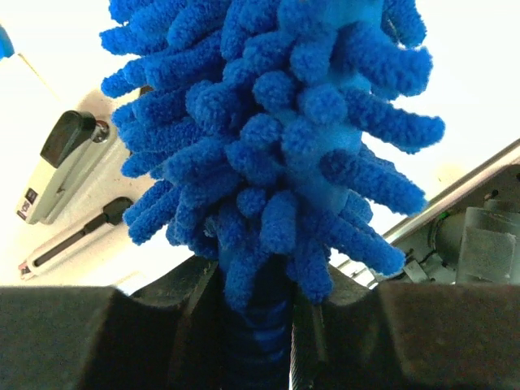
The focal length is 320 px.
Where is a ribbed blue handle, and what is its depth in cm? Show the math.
Location: (257, 332)
Edges: (223, 323), (292, 323)
Size in the image = 292 − 223 = 69 px
Physical size ≈ 2.1 cm
Distance from the camera = focal length × physical size / size in the image = 320 × 2.1 / 69 = 9.7 cm
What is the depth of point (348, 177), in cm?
7.4
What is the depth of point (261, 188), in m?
0.081
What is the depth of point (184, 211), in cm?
8.4
